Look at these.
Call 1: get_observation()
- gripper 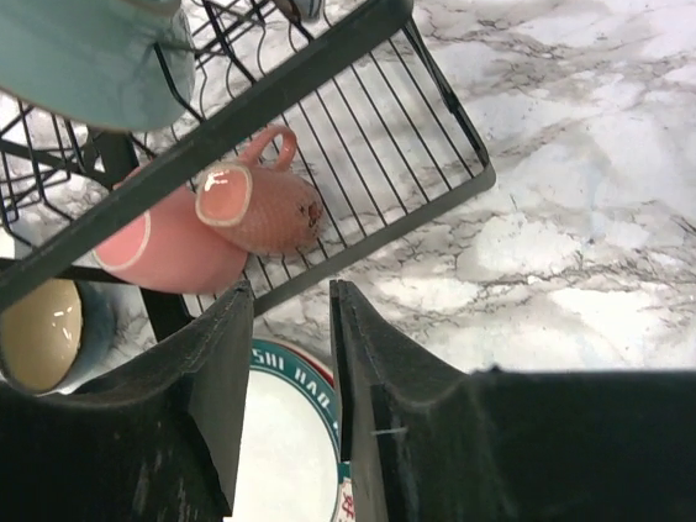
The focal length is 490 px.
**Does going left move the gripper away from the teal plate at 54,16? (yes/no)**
No.

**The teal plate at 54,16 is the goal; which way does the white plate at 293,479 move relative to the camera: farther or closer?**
closer

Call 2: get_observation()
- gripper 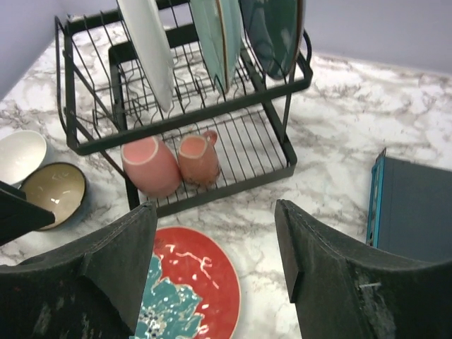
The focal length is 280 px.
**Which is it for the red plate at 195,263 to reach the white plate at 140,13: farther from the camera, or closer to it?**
closer

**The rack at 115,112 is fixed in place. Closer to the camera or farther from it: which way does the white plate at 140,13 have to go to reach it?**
farther

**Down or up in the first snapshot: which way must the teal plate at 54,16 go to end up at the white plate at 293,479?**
down

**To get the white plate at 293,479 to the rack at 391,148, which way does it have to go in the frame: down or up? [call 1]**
up

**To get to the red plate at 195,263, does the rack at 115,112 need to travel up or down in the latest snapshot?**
down

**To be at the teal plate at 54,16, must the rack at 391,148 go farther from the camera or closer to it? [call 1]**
closer

